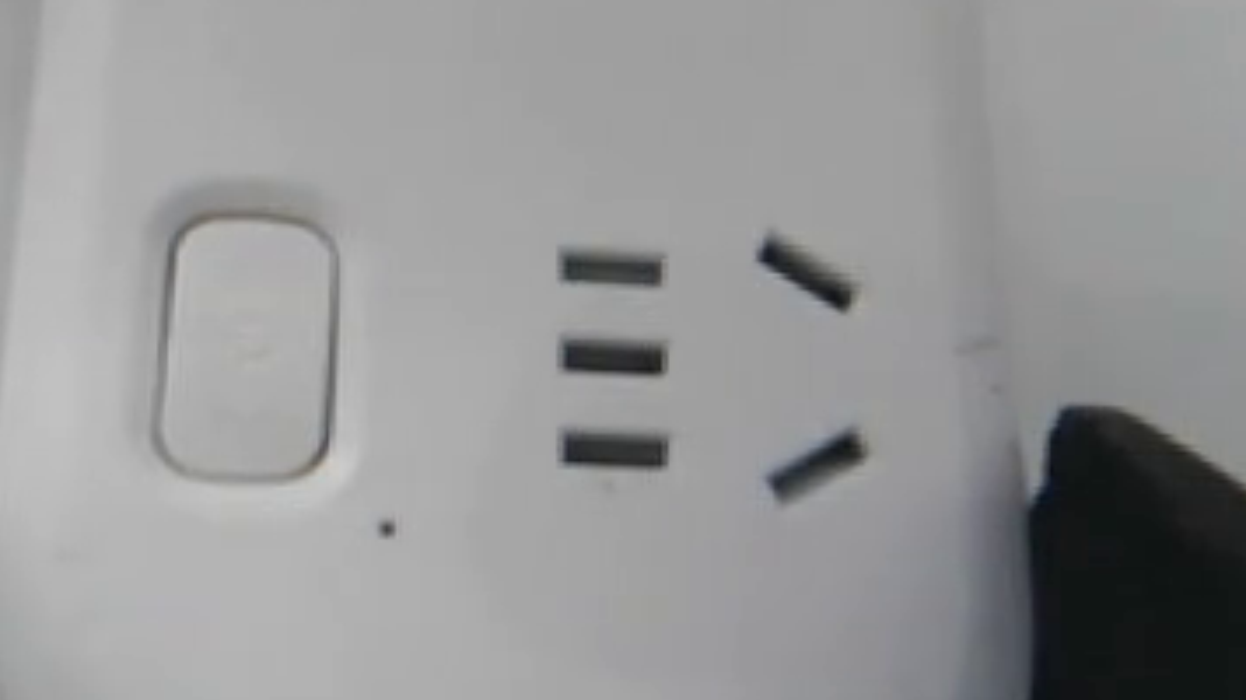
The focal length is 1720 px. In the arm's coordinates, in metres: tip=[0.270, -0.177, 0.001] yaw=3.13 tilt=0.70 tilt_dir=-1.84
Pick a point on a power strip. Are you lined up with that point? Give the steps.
Power strip: pixel (512, 477)
Going straight down, the gripper lands at: (518, 611)
Offset right in the image ≈ -0.002 m
Offset up in the image ≈ 0.009 m
Image right, in the arm's axes = (cos(yaw), sin(yaw)) = (cos(3.13), sin(3.13)) = (-1.000, 0.012)
Image up, in the arm's axes = (-sin(yaw), cos(yaw)) = (-0.012, -1.000)
Move = offset right × image right + offset up × image up = -0.002 × (-1.000, 0.012) + 0.009 × (-0.012, -1.000) = (0.002, -0.009) m
Goal = tip + move = (0.270, -0.177) + (0.002, -0.009) = (0.272, -0.186) m
Distance to move = √(0.002² + (-0.009)²) = 0.009 m
Lined up (within 0.02 m)? 0.009 < 0.02, so yes
